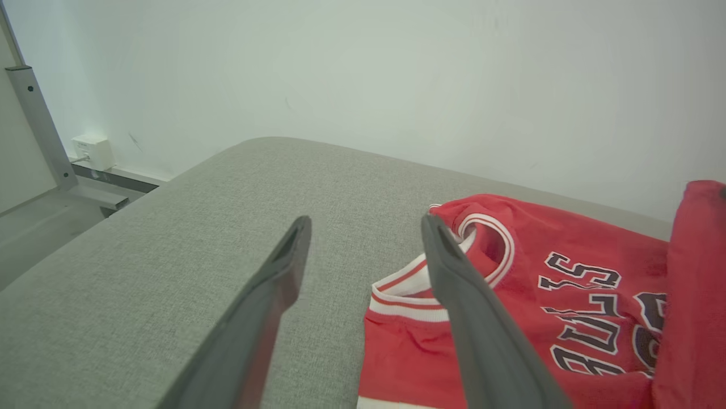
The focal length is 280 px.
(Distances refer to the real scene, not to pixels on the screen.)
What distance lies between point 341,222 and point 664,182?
2.394 feet

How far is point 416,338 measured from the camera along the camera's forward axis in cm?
19.2

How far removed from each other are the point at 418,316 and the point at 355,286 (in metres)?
0.06

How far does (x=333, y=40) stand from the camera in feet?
1.81

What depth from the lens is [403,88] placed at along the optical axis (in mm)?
571

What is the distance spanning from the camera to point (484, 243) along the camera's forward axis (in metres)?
0.21

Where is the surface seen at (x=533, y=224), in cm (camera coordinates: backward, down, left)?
(-25.8, 2.6, -16.1)

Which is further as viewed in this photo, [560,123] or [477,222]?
[560,123]

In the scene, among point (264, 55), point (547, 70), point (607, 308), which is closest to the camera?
point (607, 308)

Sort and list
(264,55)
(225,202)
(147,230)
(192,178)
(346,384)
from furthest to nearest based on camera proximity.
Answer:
(264,55)
(192,178)
(225,202)
(147,230)
(346,384)

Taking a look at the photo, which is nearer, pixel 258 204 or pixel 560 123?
pixel 258 204

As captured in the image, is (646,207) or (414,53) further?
(646,207)

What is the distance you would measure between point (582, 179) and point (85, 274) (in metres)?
0.81

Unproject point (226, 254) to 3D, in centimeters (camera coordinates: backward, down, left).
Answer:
(-24.1, 5.0, 11.9)

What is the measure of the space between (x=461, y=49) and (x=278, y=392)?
1.918 feet

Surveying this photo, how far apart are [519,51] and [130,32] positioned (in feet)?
2.78

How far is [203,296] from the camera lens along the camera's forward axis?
207mm

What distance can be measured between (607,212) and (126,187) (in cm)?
118.5

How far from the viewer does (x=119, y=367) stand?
0.16 metres

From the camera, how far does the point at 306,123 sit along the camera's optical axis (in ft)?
2.11

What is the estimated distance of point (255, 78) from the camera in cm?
61.5

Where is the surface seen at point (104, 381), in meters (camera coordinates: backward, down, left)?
(-0.157, 0.111, 0.156)

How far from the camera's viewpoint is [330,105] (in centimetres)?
61.4
